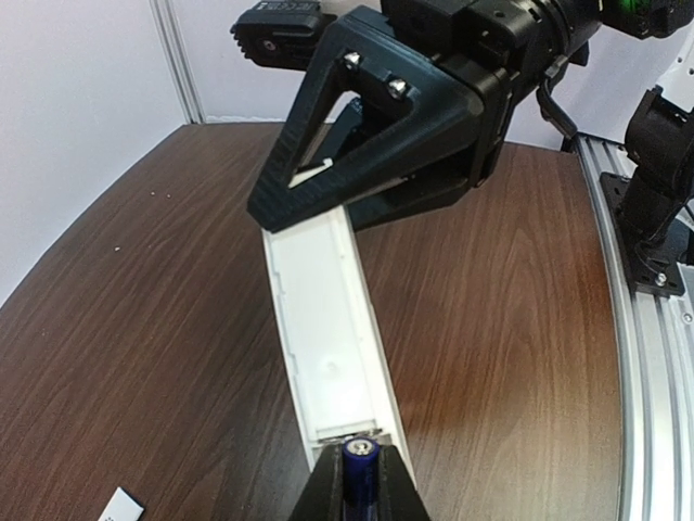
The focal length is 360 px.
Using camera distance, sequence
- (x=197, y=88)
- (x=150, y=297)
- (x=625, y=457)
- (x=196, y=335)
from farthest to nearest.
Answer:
(x=197, y=88) → (x=150, y=297) → (x=196, y=335) → (x=625, y=457)

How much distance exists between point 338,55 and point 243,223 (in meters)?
0.30

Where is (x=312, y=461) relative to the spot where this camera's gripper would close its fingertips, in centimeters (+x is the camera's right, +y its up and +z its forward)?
(-1.4, -0.4, 0.6)

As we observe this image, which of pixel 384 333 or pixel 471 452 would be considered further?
pixel 384 333

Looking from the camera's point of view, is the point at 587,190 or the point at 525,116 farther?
the point at 525,116

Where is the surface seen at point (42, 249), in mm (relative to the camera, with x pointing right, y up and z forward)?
(-477, 34, 414)

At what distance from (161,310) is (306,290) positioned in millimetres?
264

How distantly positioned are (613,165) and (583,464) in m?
0.42

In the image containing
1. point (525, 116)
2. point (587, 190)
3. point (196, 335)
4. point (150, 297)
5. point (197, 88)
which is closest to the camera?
point (196, 335)

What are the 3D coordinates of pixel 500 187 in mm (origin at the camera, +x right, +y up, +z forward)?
(169, 99, 399)

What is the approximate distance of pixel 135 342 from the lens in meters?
0.29

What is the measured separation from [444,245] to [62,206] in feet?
1.85

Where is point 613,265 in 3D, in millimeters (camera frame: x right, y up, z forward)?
(255, 6, 302)

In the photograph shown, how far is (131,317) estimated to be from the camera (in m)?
0.31

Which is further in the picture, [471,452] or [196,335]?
[196,335]

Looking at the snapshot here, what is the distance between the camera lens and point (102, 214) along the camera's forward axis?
448 millimetres

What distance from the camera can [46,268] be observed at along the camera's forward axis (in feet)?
1.25

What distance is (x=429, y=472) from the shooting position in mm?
205

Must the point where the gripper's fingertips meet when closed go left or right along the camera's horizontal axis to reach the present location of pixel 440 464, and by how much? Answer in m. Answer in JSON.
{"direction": "right", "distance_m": 0.053}

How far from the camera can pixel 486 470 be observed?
0.20m

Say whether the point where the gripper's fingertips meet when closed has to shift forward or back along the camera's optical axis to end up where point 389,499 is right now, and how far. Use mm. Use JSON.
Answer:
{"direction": "back", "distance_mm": 28}

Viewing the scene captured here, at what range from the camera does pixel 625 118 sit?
429mm

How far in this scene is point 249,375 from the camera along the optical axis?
26.4 centimetres

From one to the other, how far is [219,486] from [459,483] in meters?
0.16

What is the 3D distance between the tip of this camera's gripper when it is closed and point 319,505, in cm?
3.1

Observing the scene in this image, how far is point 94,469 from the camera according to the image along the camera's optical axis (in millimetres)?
209

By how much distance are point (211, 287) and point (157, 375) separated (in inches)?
3.90
